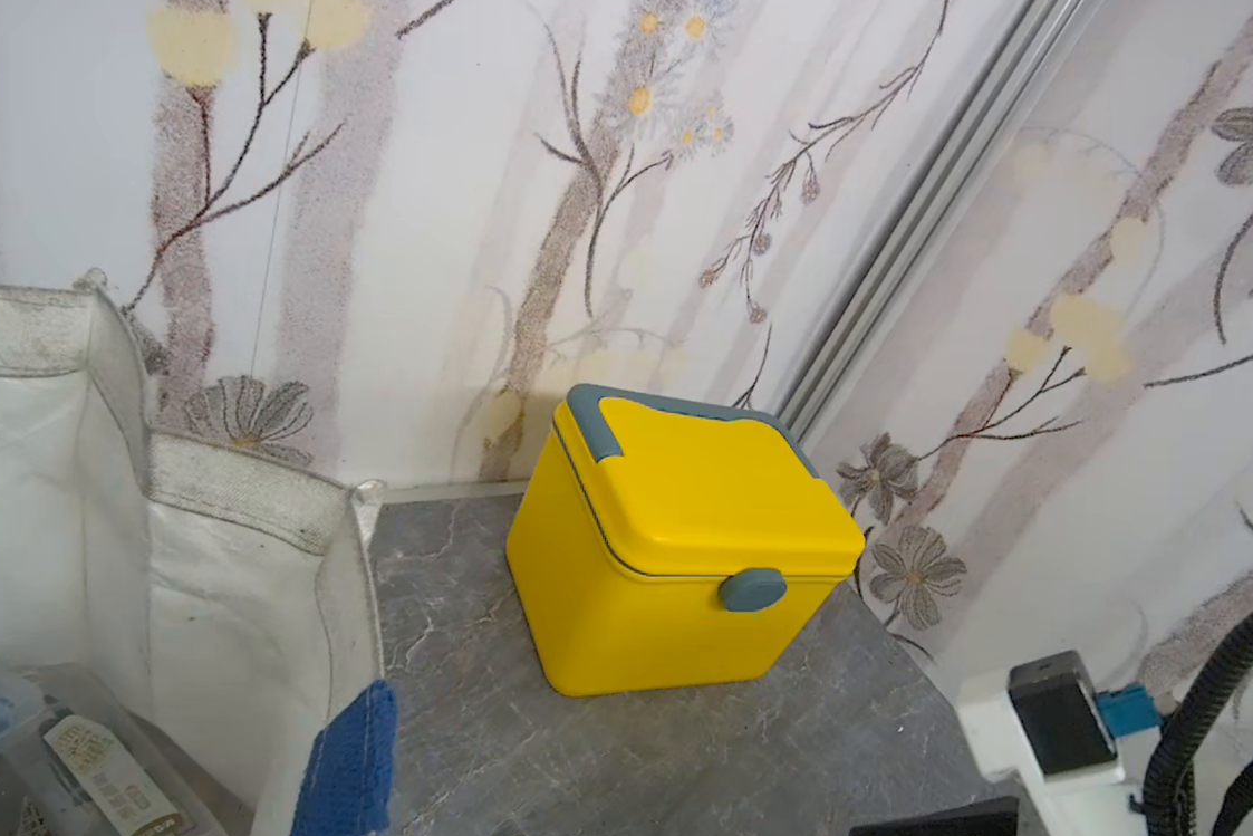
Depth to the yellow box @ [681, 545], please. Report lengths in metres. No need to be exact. About 0.44 m.
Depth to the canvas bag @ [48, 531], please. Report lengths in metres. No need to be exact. About 0.29 m.
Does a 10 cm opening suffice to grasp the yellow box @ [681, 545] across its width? Nope.
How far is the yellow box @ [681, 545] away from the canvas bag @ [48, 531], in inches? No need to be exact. About 12 in.
